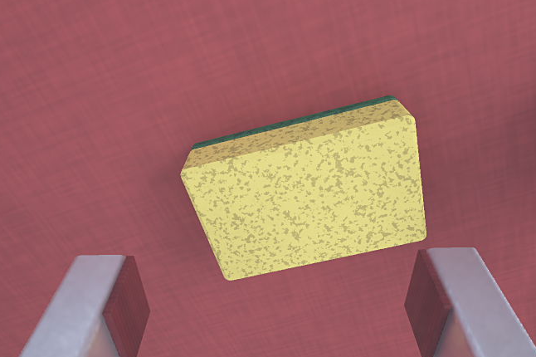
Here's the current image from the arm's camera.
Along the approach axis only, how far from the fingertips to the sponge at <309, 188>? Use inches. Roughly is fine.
Roughly 2 inches.
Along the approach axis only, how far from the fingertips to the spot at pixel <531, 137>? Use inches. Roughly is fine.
Roughly 3 inches.
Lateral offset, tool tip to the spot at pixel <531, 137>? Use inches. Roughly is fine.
Close to 5 inches right.
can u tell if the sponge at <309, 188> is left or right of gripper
The sponge at <309, 188>? right.
